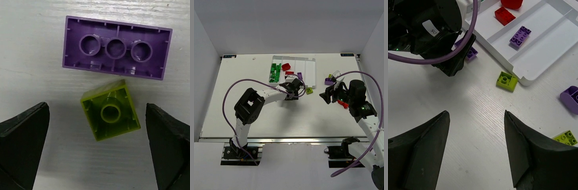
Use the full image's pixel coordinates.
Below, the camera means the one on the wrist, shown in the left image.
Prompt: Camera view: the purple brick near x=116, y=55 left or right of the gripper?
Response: right

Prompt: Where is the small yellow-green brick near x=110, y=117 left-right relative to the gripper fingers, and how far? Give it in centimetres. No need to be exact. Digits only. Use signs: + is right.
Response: 1

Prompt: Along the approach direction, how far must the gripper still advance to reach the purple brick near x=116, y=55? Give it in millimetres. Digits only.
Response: 13

